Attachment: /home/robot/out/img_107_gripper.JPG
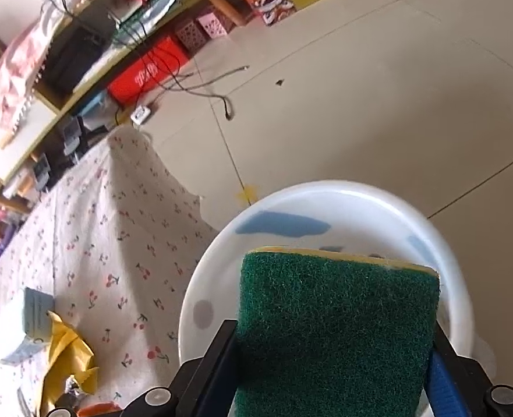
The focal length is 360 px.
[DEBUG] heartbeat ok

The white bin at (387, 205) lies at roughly 0.197 m from the camera.
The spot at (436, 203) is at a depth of 0.495 m.
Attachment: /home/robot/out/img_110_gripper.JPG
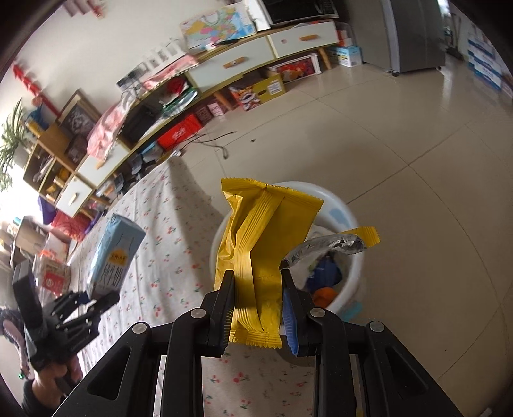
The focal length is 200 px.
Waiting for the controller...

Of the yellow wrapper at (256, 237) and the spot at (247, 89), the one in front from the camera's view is the yellow wrapper at (256, 237).
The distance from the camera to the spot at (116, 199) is 1.148 m.
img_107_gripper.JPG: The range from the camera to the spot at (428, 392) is 0.084 m.
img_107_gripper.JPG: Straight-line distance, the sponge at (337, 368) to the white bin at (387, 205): 0.125 m.
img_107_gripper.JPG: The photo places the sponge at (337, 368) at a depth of 0.094 m.
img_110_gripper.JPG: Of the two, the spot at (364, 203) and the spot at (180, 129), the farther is the spot at (180, 129).
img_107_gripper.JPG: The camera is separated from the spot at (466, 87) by 0.567 m.
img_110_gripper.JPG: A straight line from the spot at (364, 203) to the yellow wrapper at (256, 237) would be 0.513 m long.
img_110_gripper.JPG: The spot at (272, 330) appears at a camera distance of 0.106 m.
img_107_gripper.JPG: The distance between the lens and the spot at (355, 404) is 0.091 m.
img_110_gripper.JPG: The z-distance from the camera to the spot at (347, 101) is 0.750 m.
